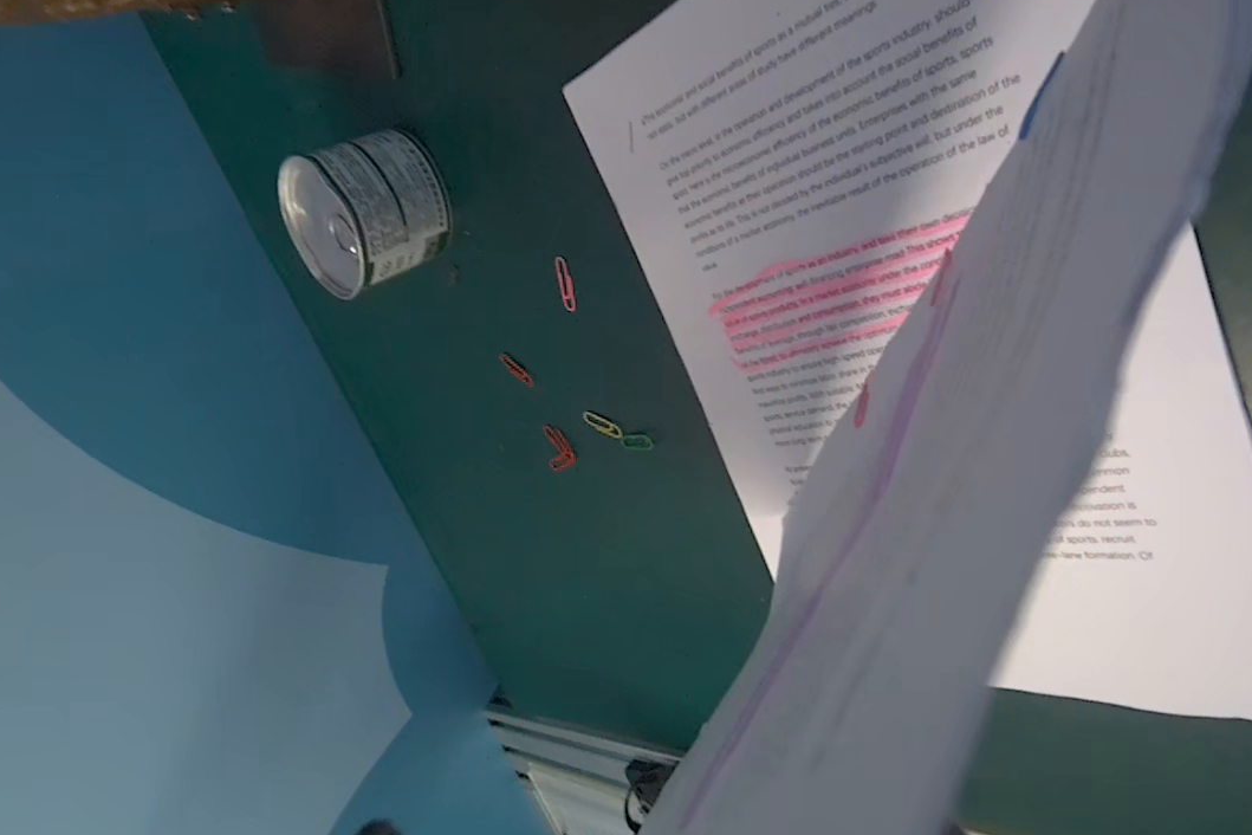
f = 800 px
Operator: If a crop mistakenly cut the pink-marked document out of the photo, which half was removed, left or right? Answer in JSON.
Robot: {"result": "right"}
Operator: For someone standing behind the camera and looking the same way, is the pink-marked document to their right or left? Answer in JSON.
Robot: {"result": "right"}
